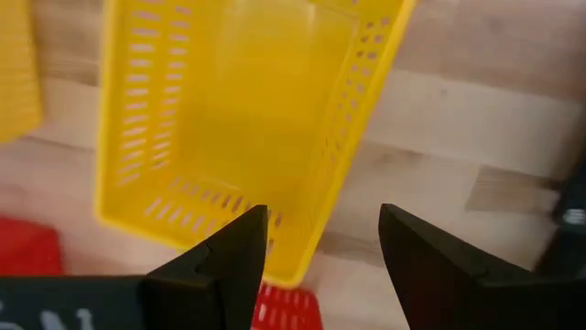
Operator: How much further along its pointing direction must the tool tip go to reach the level of the red basket at (287, 307), in inches? Leave out the unit.
Robot: 2.7
Operator: Is the red basket at (287, 307) left or right of the robot hand?
Robot: left
Operator: Say whether I should move up or down, in my camera's view, to point at the red basket at (287, 307).
Robot: down
